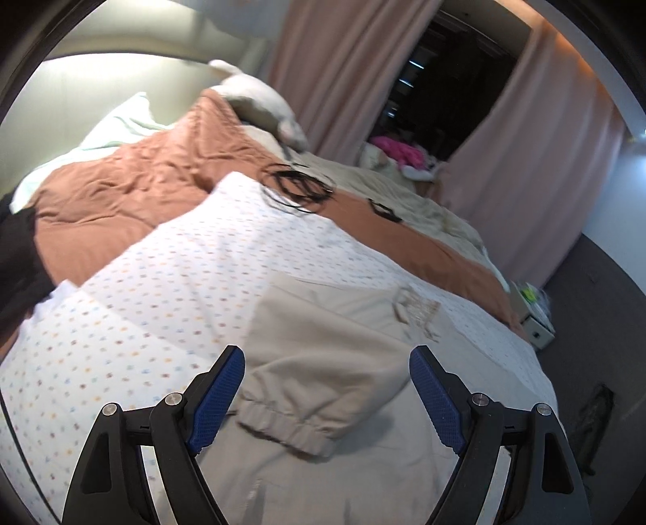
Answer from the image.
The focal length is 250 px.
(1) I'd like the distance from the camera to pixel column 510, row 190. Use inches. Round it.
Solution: ~47 inches.
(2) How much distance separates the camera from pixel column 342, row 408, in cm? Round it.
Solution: ~25 centimetres.
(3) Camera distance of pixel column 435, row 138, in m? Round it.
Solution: ~1.59 metres.
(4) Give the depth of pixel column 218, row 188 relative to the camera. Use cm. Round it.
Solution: ~61 centimetres.
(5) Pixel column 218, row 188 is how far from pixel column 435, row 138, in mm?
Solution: ~1759 millimetres.
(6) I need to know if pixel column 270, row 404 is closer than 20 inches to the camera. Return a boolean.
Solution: True
